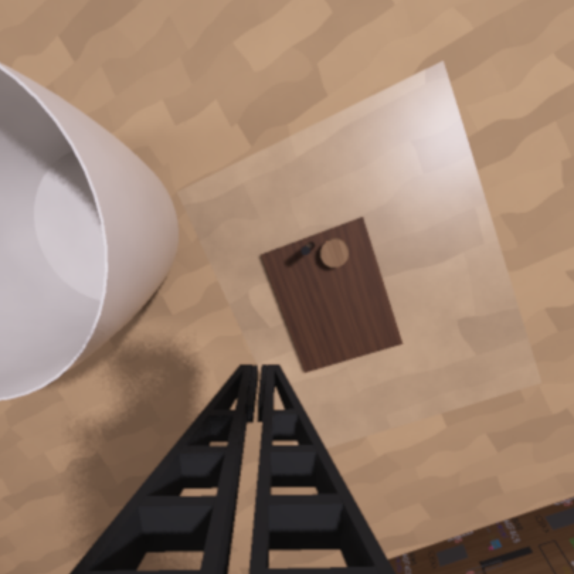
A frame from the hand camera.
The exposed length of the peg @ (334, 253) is 2.2cm.
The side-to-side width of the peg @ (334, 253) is 2.8cm.
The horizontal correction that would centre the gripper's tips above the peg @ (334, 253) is 2.1cm.
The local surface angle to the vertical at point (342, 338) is 90°.
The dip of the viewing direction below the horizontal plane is 77°.
